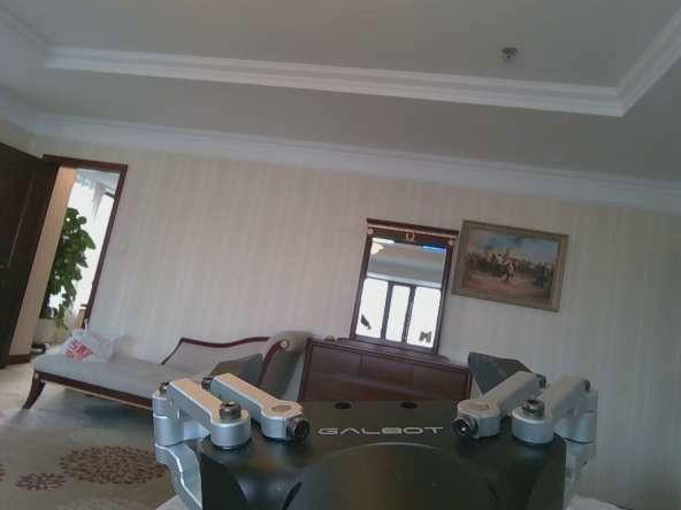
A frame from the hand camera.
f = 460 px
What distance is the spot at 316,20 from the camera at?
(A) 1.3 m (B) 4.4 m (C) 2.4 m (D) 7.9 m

(C)

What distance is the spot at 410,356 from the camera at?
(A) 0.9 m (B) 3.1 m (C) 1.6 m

(B)

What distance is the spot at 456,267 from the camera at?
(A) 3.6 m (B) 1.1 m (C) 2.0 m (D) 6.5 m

(A)

